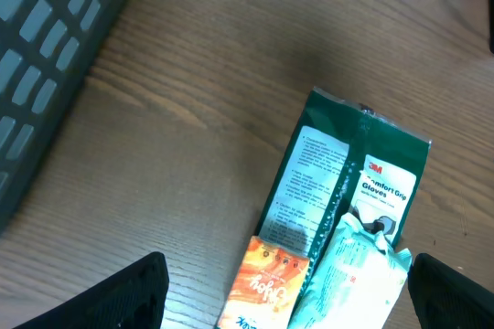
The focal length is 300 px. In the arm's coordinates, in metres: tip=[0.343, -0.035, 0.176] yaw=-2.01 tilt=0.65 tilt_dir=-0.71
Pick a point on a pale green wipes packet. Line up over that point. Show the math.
Pale green wipes packet: pixel (359, 280)
Spot straight below the gripper: (246, 233)
Error right in the image ≈ 0.092 m
Error up in the image ≈ -0.036 m
Image right, in the arm's axes = (cos(yaw), sin(yaw)) = (cos(-2.01), sin(-2.01)) = (-0.425, -0.905)
Image up, in the arm's axes = (-sin(yaw), cos(yaw)) = (0.905, -0.425)
Move = error right × image right + error up × image up = 0.092 × (-0.425, -0.905) + (-0.036) × (0.905, -0.425) = (-0.072, -0.068) m
New position = tip + move = (0.343, -0.035) + (-0.072, -0.068) = (0.271, -0.103) m
Length of the move = √((-0.072)² + (-0.068)²) = 0.099 m
Already lined up (within 0.02 m)? 0.099 ≥ 0.02, so no
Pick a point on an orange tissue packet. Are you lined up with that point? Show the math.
Orange tissue packet: pixel (264, 291)
Spot straight below the gripper: (246, 233)
Error right in the image ≈ 0.014 m
Error up in the image ≈ -0.042 m
Image right, in the arm's axes = (cos(yaw), sin(yaw)) = (cos(-2.01), sin(-2.01)) = (-0.425, -0.905)
Image up, in the arm's axes = (-sin(yaw), cos(yaw)) = (0.905, -0.425)
Move = error right × image right + error up × image up = 0.014 × (-0.425, -0.905) + (-0.042) × (0.905, -0.425) = (-0.044, 0.005) m
New position = tip + move = (0.343, -0.035) + (-0.044, 0.005) = (0.299, -0.030) m
Length of the move = √((-0.044)² + 0.005²) = 0.044 m
Lined up (within 0.02 m)? 0.044 ≥ 0.02, so no
